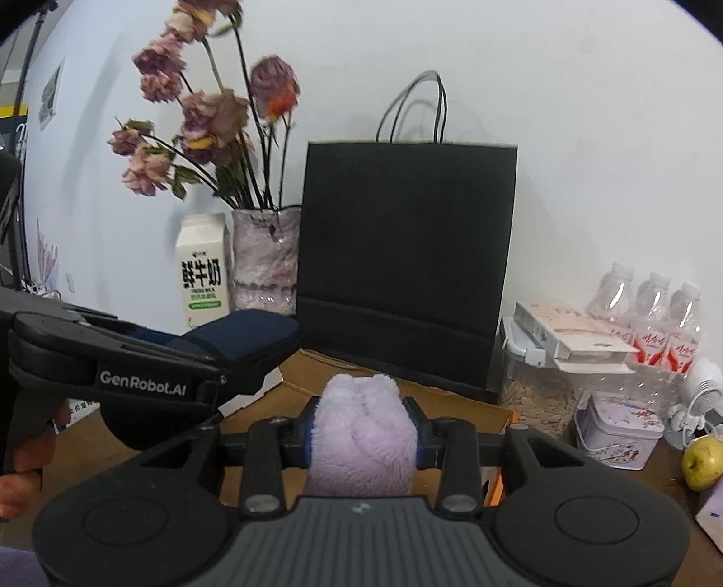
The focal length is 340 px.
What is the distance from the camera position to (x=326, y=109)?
1.417 ft

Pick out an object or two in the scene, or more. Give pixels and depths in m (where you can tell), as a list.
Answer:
- small tin (619, 429): 0.281 m
- yellow-green apple (703, 461)
- cardboard box (306, 393)
- clear jar (537, 393)
- fluffy lilac pouch (361, 429): 0.097 m

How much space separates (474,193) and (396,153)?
95 millimetres

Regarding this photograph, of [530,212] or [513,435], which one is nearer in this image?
[513,435]

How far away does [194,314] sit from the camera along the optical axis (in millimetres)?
443

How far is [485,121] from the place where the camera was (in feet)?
1.172

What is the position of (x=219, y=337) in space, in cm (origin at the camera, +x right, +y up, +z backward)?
(-8.8, -0.7, -19.4)

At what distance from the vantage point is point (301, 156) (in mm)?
475

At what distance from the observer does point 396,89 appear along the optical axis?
38.4cm

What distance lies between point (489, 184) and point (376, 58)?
0.290 metres

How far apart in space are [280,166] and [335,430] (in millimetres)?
493

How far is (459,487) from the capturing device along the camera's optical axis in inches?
2.44

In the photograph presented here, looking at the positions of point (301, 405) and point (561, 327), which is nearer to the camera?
point (561, 327)

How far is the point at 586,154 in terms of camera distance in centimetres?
31.6

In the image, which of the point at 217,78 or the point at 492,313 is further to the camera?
the point at 217,78

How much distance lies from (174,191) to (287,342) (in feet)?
1.093

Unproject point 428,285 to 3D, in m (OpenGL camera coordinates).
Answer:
(0.070, 0.043, -0.351)

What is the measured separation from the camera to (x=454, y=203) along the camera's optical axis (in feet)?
1.016
